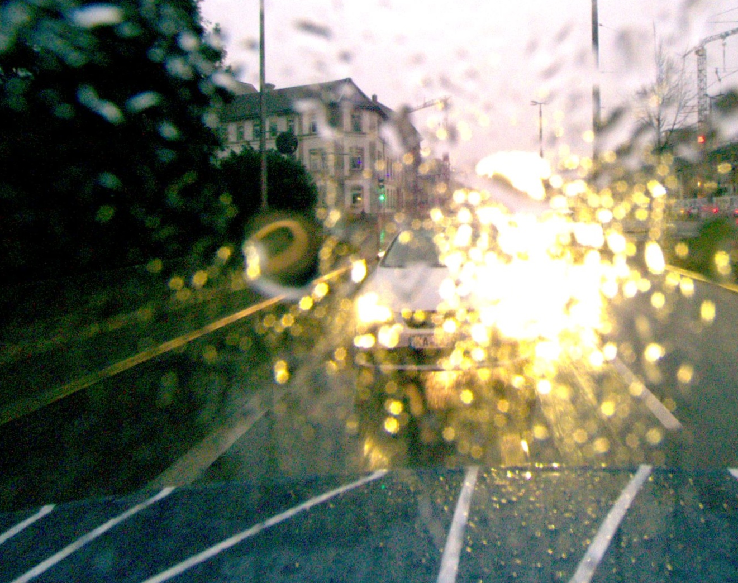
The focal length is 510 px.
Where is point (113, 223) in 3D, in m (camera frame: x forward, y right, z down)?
(10.49, -4.56, -1.34)

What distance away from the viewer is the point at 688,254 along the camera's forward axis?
13833mm

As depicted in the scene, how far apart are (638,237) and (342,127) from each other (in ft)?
118

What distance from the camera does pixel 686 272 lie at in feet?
32.4

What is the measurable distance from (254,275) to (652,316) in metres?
7.84

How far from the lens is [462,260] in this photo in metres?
6.72

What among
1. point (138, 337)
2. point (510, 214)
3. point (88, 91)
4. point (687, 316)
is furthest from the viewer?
point (510, 214)

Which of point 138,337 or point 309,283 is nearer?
point 138,337

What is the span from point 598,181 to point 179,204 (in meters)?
16.8

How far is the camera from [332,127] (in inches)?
2024

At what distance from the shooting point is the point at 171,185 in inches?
452

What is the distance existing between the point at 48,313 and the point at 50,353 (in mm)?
444

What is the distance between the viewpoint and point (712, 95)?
41933mm

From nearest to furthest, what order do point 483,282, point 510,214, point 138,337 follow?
1. point 483,282
2. point 138,337
3. point 510,214

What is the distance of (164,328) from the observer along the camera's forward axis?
8.26m

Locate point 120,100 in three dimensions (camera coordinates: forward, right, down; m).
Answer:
(9.85, -4.34, -3.49)

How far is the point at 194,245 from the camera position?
1300cm

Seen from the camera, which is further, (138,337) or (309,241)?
(309,241)

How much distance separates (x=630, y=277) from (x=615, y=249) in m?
5.69

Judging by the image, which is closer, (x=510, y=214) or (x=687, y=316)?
(x=687, y=316)

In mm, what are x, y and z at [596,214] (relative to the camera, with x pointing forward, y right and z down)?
(20700, 10050, -3267)

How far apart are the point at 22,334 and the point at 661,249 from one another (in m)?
15.5

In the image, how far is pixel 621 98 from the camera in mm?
14672
